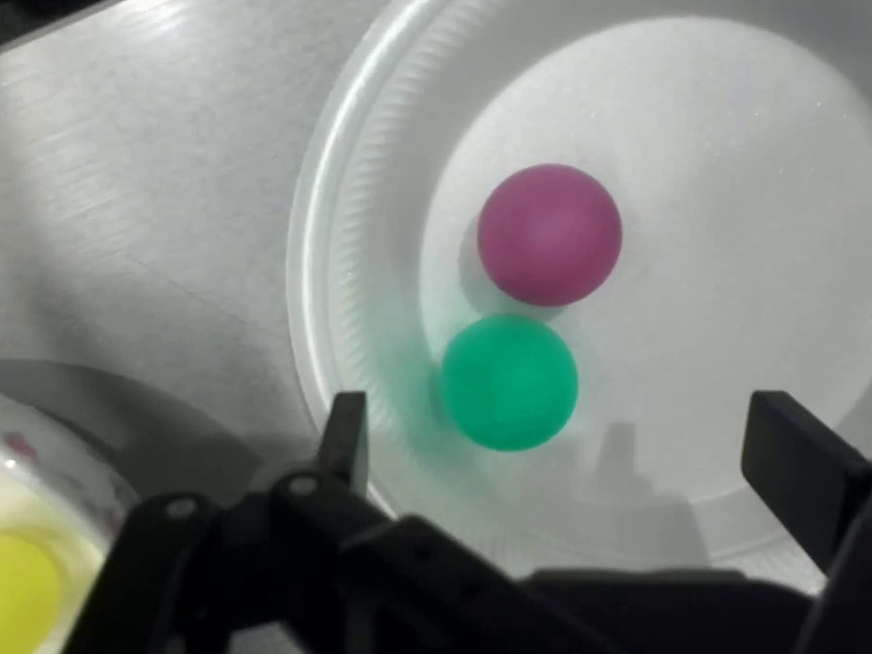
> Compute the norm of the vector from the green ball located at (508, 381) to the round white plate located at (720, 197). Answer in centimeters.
About 9 centimeters.
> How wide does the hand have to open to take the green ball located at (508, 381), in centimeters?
Just about 4 centimeters.
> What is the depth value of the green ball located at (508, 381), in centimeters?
That's 20 centimeters.
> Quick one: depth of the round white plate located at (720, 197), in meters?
Estimated at 0.22 meters.
